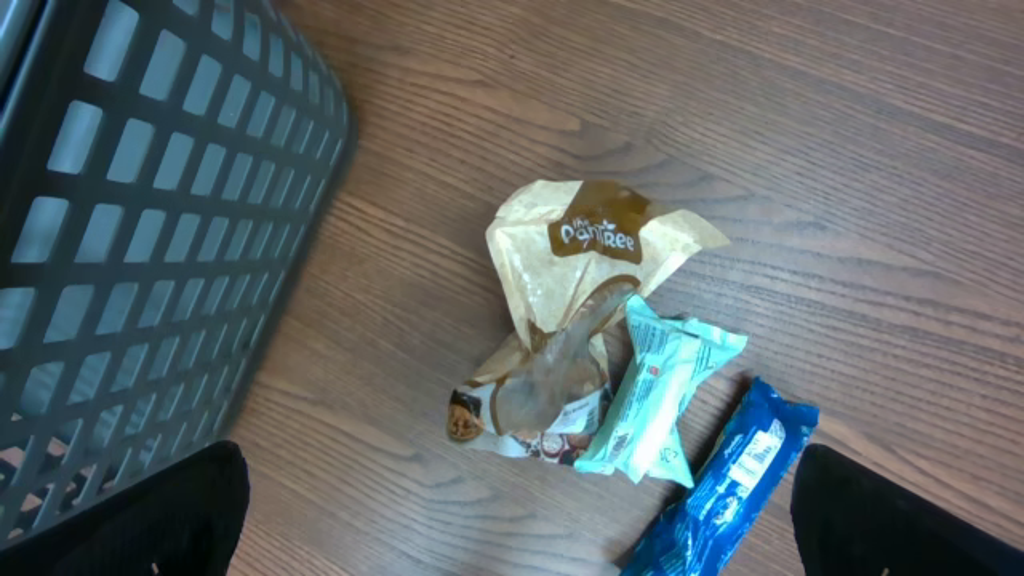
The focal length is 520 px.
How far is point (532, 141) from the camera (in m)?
0.389
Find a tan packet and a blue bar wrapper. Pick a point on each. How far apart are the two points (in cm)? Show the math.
Tan packet: at (584, 240), depth ≈ 31.2 cm
Blue bar wrapper: at (688, 546), depth ≈ 33.9 cm
Difference in the image plane ≈ 21.0 cm
Depth difference = 33.9 - 31.2 = 2.7 cm
Distance = √(difference in the image plane² + depth difference²) = √(21.0² + 2.7²) = 21.2 cm
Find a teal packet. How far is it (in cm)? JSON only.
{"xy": [684, 349], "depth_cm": 33.3}
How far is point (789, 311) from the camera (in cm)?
36.3
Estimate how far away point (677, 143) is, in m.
0.373
